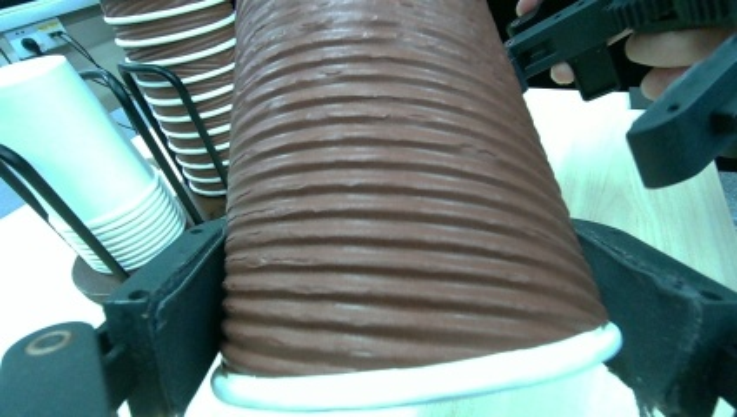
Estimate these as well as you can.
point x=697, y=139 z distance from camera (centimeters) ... 10
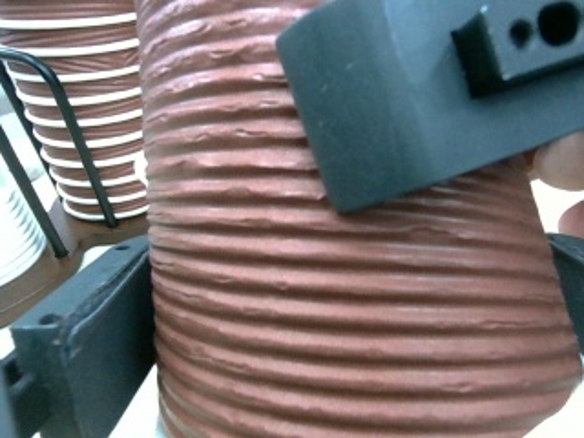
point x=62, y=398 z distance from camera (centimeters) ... 6
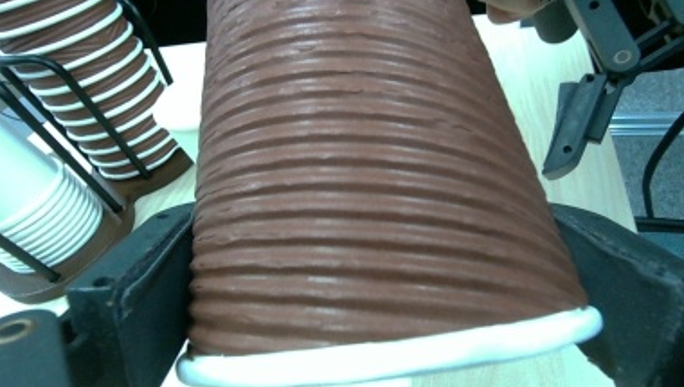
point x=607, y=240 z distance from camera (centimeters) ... 7
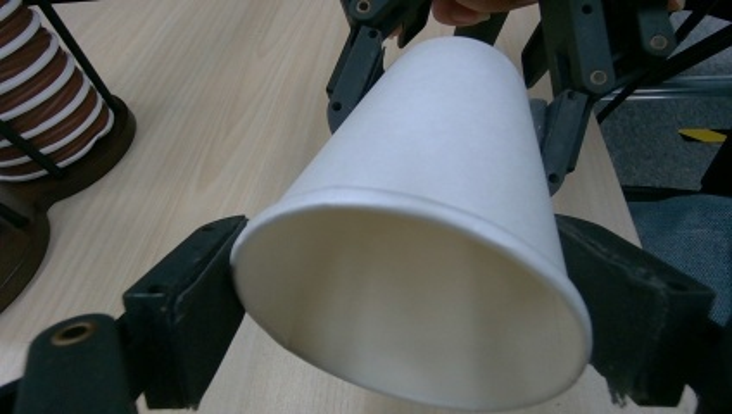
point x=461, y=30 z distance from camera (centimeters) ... 20
